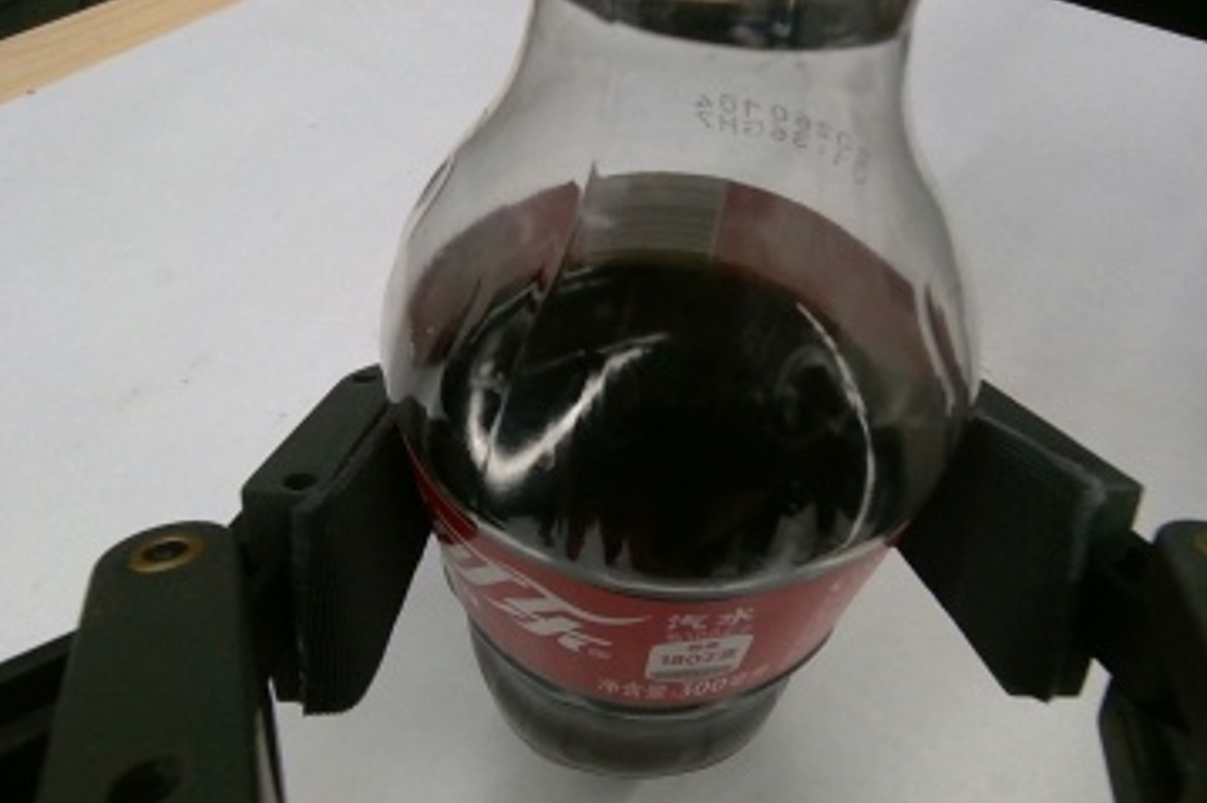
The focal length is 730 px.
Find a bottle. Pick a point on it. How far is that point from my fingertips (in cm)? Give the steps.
Where the fingertips would meet: pixel (670, 413), depth ≈ 11.2 cm
Bottle: pixel (677, 351), depth ≈ 6.8 cm
Ahead = object depth − fingertip depth = 6.8 − 11.2 = -4.4 cm
Right of the fingertips ≈ -0.3 cm
Down from the fingertips ≈ -0.6 cm
Distance = √(ahead² + right² + down²) = √((-4.4)² + (-0.3)² + (-0.6)²) = 4.5 cm
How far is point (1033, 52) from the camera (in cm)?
34.8
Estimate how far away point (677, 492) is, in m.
0.068
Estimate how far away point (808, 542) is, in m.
0.071
